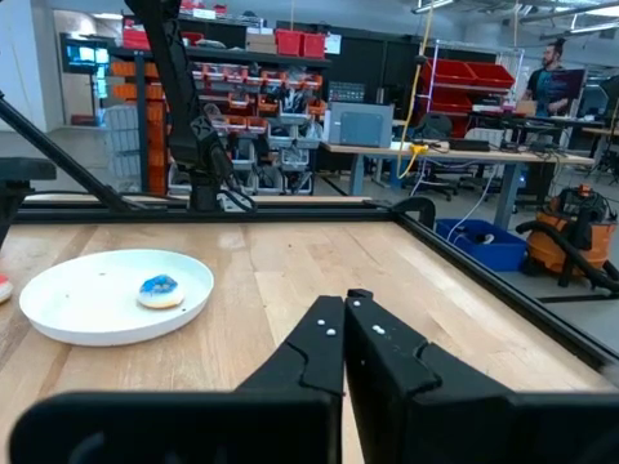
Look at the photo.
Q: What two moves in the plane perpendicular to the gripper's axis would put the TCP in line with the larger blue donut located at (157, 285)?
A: left by 6.6 inches; down by 6.2 inches
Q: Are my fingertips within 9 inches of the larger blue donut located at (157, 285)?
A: no
